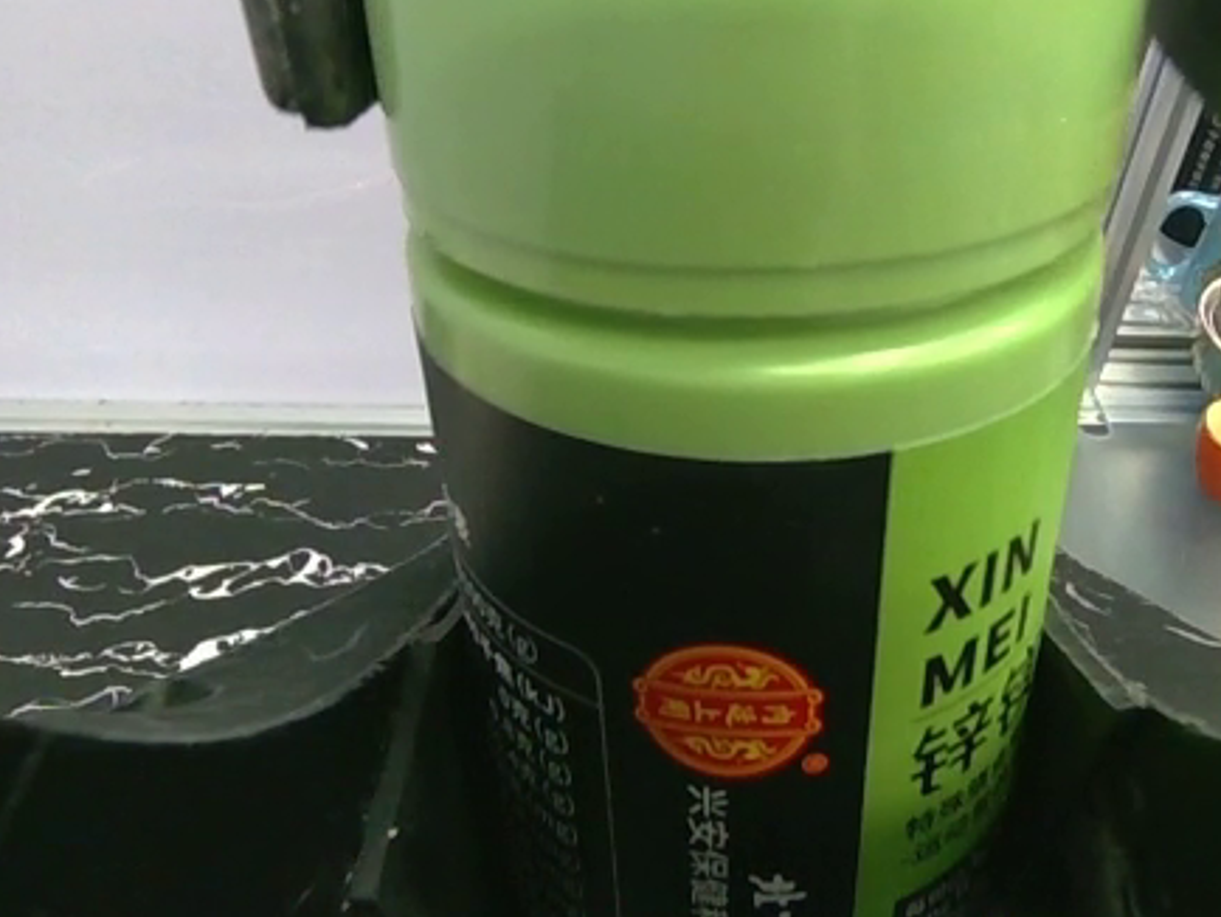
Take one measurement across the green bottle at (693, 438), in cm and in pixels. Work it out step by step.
Physical size ≈ 4.3 cm
Edges: (437, 438), (1073, 438)
Size in pixels = 1073 − 437 = 636 px
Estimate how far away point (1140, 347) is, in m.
0.90
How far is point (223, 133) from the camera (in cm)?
66.5
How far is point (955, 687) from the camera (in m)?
0.08
